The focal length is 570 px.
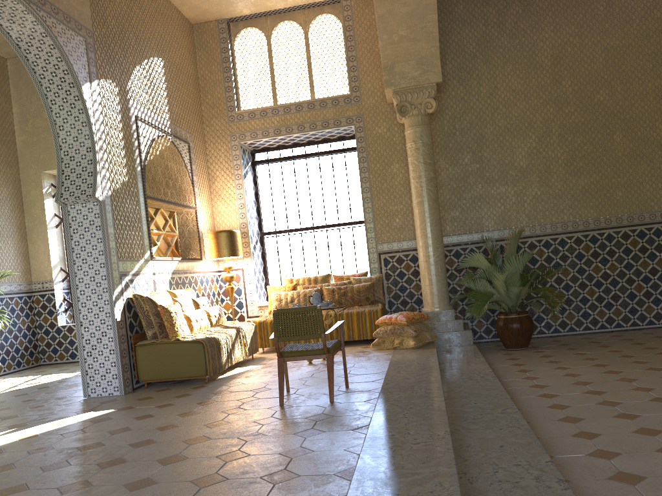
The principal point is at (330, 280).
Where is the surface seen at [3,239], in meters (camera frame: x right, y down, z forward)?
(-7.99, -0.99, 13.97)

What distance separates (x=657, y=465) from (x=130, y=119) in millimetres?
9497

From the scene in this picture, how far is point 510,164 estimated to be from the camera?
42.2 ft

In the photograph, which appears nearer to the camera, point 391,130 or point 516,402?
point 516,402

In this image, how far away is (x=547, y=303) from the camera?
10.8 metres

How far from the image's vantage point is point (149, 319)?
968 centimetres

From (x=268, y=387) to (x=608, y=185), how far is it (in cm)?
890

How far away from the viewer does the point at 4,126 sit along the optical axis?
47.3 ft

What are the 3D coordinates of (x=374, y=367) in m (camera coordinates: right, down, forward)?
(0.71, 1.41, 9.25)

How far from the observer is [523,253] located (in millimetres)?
12359

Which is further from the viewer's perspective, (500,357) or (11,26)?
(500,357)

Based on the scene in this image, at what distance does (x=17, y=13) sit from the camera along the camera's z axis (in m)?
7.87

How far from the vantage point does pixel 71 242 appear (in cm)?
915

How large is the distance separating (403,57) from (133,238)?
6.66m

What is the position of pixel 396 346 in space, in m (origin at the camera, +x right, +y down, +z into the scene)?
(1.25, 1.27, 10.94)

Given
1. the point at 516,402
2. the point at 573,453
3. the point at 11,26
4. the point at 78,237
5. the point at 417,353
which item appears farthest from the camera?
the point at 417,353

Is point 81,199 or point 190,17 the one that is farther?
point 190,17

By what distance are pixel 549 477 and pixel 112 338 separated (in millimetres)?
6974

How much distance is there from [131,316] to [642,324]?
1058cm

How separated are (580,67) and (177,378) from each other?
10.7m

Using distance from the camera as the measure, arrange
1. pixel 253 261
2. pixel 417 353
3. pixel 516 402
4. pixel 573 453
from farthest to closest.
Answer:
pixel 253 261
pixel 417 353
pixel 516 402
pixel 573 453

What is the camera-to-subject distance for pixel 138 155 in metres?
10.5

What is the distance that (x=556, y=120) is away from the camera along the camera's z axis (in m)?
12.7
